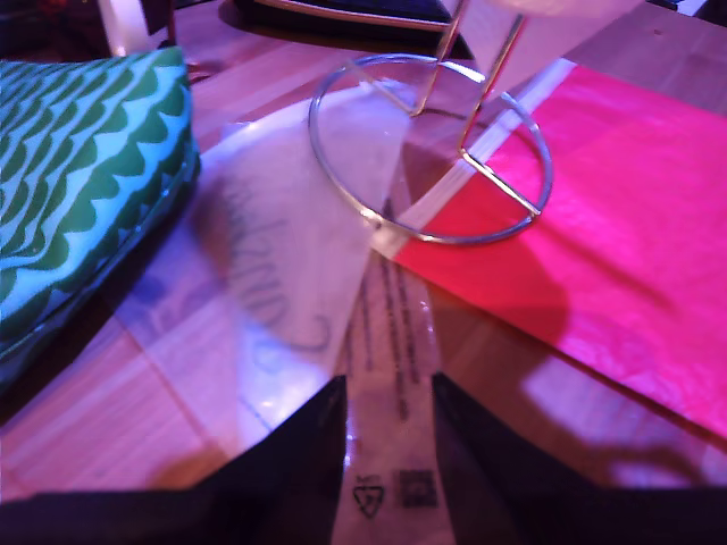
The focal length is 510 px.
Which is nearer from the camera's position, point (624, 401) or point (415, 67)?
point (624, 401)

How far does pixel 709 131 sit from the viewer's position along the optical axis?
1.118 ft

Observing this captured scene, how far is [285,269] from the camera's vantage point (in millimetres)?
221

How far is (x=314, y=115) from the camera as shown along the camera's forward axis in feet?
1.011

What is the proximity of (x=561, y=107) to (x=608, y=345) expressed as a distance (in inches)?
7.62

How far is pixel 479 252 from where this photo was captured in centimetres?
24.0

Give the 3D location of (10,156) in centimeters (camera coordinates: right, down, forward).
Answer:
(-14.3, -4.9, 20.5)

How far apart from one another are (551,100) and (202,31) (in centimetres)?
25.1

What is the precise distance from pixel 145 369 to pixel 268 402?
0.046m

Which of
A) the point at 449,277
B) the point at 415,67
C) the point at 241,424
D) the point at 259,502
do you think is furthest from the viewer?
the point at 415,67

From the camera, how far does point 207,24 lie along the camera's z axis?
380 mm

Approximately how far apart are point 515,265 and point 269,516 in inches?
7.32

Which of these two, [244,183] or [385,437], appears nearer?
[385,437]

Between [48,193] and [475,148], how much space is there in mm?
213

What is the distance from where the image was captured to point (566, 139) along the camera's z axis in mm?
313

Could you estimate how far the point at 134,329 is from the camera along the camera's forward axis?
19.6cm

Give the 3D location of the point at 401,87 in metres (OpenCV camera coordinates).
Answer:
(0.020, -0.127, 0.343)

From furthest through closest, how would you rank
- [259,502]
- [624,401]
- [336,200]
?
[336,200], [624,401], [259,502]

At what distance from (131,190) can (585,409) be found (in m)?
0.186

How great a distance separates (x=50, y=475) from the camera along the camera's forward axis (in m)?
0.158

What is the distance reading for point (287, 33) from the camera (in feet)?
1.259

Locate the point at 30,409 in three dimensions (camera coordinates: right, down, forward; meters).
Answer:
(-0.113, 0.044, 0.171)

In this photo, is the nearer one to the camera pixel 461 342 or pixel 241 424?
pixel 241 424
